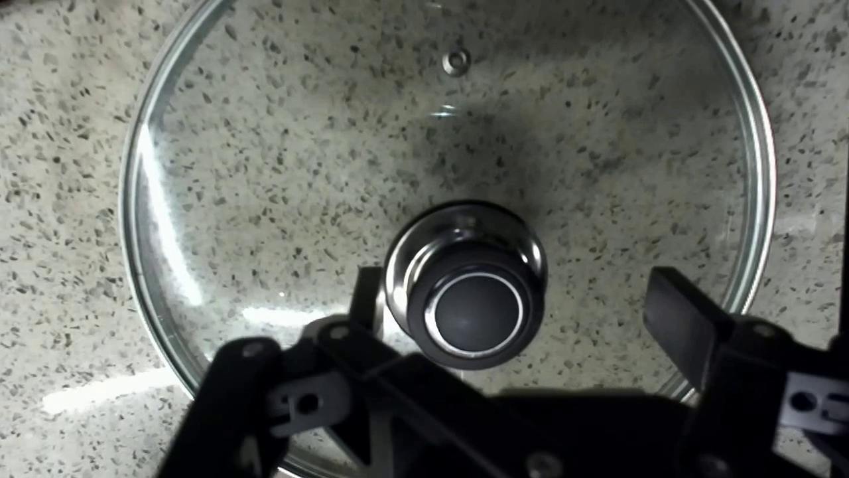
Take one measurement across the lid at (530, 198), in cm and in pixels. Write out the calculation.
Actual size ~ 27.0 cm
Opposite edges: (121, 198), (774, 198)
Size in pixels = 774 - 121 = 653 px
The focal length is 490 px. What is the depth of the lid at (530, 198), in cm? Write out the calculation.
Depth = focal length * actual size / size in pixels = 490 * 27.0 / 653 = 20.3 cm
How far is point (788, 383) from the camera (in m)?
0.10
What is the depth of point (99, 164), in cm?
19.2
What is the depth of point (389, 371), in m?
0.09
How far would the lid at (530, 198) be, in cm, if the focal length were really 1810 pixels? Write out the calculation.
Depth = focal length * actual size / size in pixels = 1810 * 27.0 / 653 = 74.8 cm
